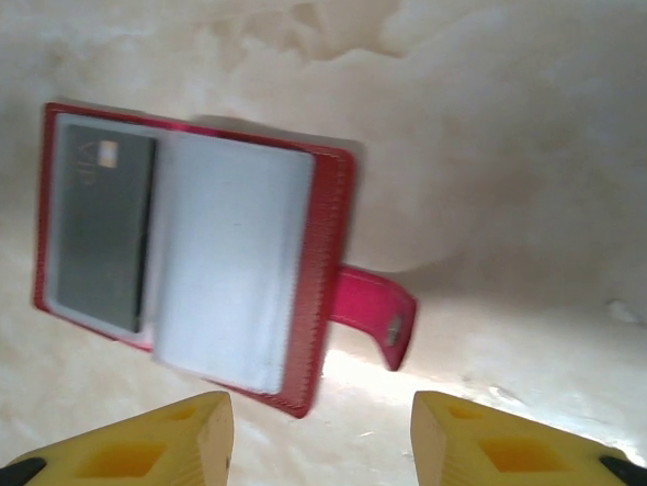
Prompt: Could you check which is nearer to the camera, the surface at 515,79 or the card holder near 321,267?
Response: Looks like the surface at 515,79.

Prompt: Could you estimate how far the surface at 395,89 is from the camera?
Response: Looks like 14.6 cm.

Prompt: Which is farther from the spot the photo was taken from, the surface at 3,7 or the surface at 121,212?
Response: the surface at 3,7

